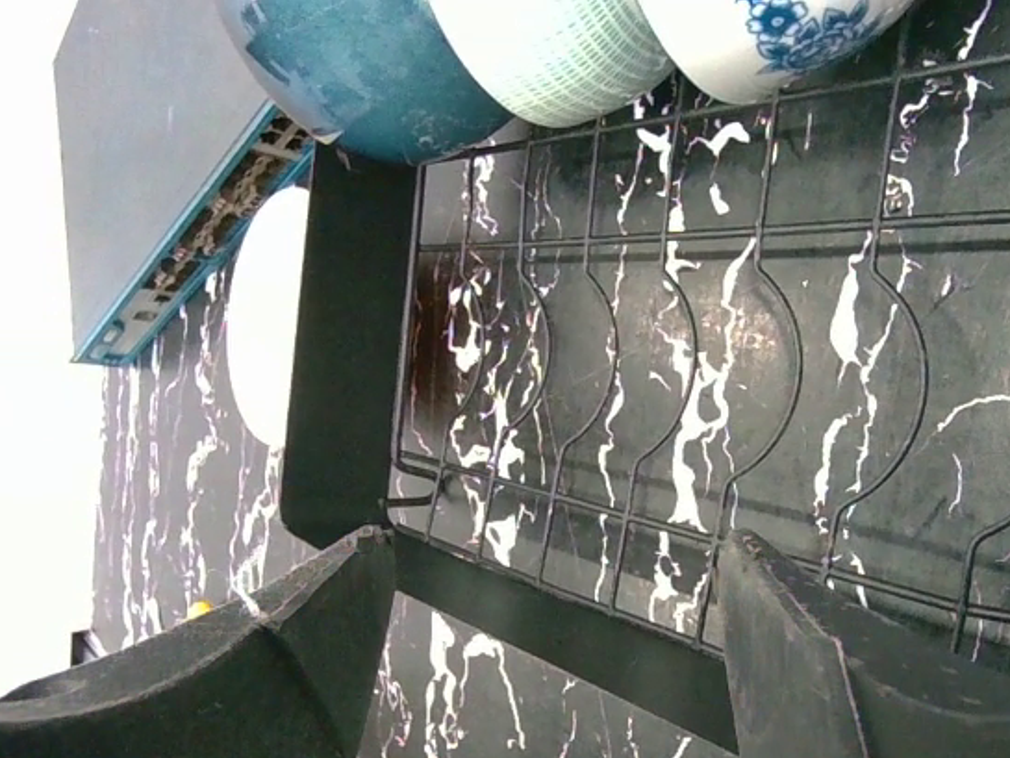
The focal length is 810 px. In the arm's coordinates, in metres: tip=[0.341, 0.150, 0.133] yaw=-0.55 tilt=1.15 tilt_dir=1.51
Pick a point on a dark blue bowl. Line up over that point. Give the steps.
Dark blue bowl: at (353, 62)
Going straight down, the gripper lands at: (854, 527)
Gap right in the picture ≈ -0.102 m
Gap up in the picture ≈ 0.140 m
Picture right, in the arm's axes = (cos(yaw), sin(yaw)) = (cos(-0.55), sin(-0.55)) = (0.853, -0.523)
Picture up, in the arm's axes = (-sin(yaw), cos(yaw)) = (0.523, 0.853)
Move = gap right × picture right + gap up × picture up = -0.102 × (0.853, -0.523) + 0.140 × (0.523, 0.853) = (-0.014, 0.173) m
Goal = tip + move = (0.341, 0.150) + (-0.014, 0.173) = (0.327, 0.323) m
Length of the move = √((-0.014)² + 0.173²) = 0.174 m
Lined up before the move (within 0.02 m)? 0.174 ≥ 0.02, so no
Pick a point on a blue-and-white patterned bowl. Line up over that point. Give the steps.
Blue-and-white patterned bowl: at (745, 43)
Going straight down, the gripper lands at: (854, 527)
Gap right in the picture ≈ 0.018 m, after correcting for the viewing angle (in raw pixels, the point is left of the landing spot)
Gap up in the picture ≈ 0.106 m
Picture right, in the arm's axes = (cos(yaw), sin(yaw)) = (cos(-0.55), sin(-0.55)) = (0.853, -0.523)
Picture up, in the arm's axes = (-sin(yaw), cos(yaw)) = (0.523, 0.853)
Move = gap right × picture right + gap up × picture up = 0.018 × (0.853, -0.523) + 0.106 × (0.523, 0.853) = (0.071, 0.081) m
Goal = tip + move = (0.341, 0.150) + (0.071, 0.081) = (0.412, 0.231) m
Length of the move = √(0.071² + 0.081²) = 0.108 m
Lined up before the move (within 0.02 m)? 0.108 ≥ 0.02, so no
